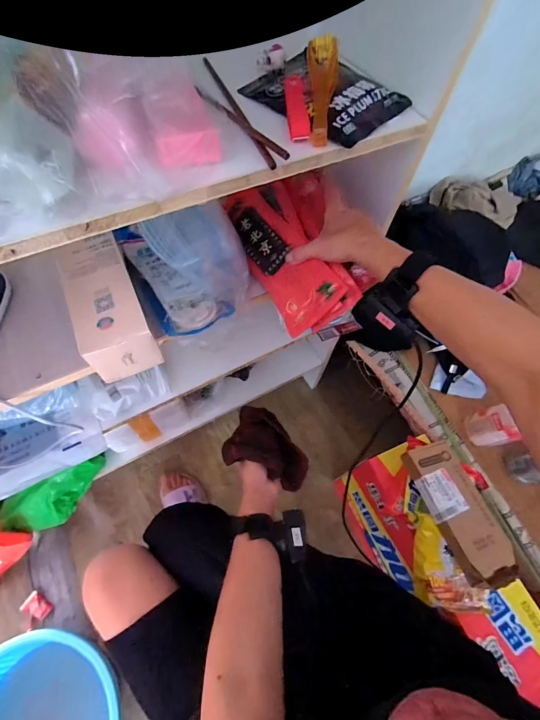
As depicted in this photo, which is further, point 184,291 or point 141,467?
point 141,467

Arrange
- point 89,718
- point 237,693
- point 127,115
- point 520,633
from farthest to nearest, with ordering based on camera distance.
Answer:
point 89,718 > point 520,633 > point 237,693 > point 127,115

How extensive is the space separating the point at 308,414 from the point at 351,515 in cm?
32.8

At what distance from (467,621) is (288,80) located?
889mm

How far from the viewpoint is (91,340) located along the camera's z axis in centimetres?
37.1

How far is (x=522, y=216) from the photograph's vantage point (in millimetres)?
1168

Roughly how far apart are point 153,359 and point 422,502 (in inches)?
21.00

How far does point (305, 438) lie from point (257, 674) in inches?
28.24

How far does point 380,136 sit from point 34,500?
33.34 inches

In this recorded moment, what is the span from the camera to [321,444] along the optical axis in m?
1.028

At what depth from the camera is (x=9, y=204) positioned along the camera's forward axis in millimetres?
262

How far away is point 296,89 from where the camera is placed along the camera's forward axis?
0.373 metres

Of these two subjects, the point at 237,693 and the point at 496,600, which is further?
the point at 496,600

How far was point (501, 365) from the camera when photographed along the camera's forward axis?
292 millimetres

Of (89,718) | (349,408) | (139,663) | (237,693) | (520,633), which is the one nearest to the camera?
(237,693)

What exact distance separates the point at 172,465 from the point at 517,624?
0.837m

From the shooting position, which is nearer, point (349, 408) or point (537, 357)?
point (537, 357)

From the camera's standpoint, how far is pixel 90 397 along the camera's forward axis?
1.910 feet

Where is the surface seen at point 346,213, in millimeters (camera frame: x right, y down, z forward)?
(96, -183, 406)

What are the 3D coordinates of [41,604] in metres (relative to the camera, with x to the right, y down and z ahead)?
(-0.564, 0.604, 0.801)

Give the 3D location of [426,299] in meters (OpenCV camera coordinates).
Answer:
(0.161, -0.062, 0.334)

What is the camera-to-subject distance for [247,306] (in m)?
0.488

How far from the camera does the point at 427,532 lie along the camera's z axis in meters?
0.573
